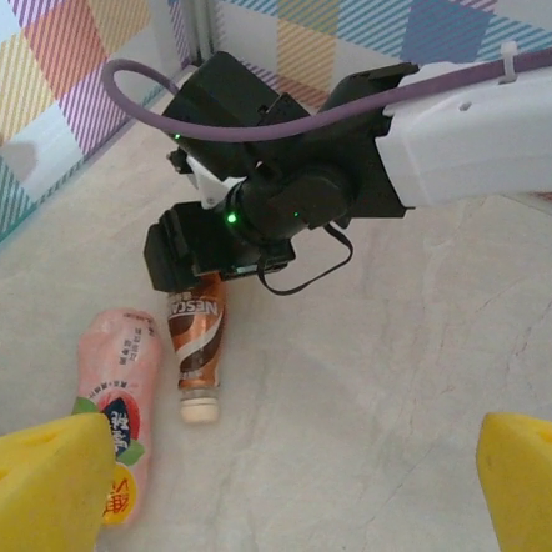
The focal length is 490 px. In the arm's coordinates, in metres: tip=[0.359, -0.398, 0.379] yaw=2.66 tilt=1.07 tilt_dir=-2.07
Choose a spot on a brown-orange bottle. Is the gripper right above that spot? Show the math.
Brown-orange bottle: at (196, 311)
Where the gripper would land: below the picture
Error right in the picture ≈ -0.078 m
Error up in the picture ≈ 0.186 m
Picture right, in the arm's axes = (cos(yaw), sin(yaw)) = (cos(2.66), sin(2.66)) = (-0.886, 0.463)
Picture up, in the arm's axes = (-sin(yaw), cos(yaw)) = (-0.463, -0.886)
Move = error right × picture right + error up × picture up = -0.078 × (-0.886, 0.463) + 0.186 × (-0.463, -0.886) = (-0.017, -0.201) m
Target = tip + move = (0.359, -0.398) + (-0.017, -0.201) = (0.342, -0.599) m
Distance to move = √((-0.017)² + (-0.201)²) = 0.202 m
Lined up (within 0.02 m)? 0.202 ≥ 0.02, so no
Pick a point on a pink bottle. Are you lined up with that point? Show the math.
Pink bottle: at (121, 345)
Where the gripper would land: below the picture
Error right in the picture ≈ -0.136 m
Error up in the picture ≈ 0.151 m
Picture right, in the arm's axes = (cos(yaw), sin(yaw)) = (cos(2.66), sin(2.66)) = (-0.886, 0.463)
Picture up, in the arm's axes = (-sin(yaw), cos(yaw)) = (-0.463, -0.886)
Move = error right × picture right + error up × picture up = -0.136 × (-0.886, 0.463) + 0.151 × (-0.463, -0.886) = (0.051, -0.197) m
Target = tip + move = (0.359, -0.398) + (0.051, -0.197) = (0.410, -0.595) m
Distance to move = √(0.051² + (-0.197)²) = 0.203 m
Lined up (within 0.02 m)? 0.203 ≥ 0.02, so no
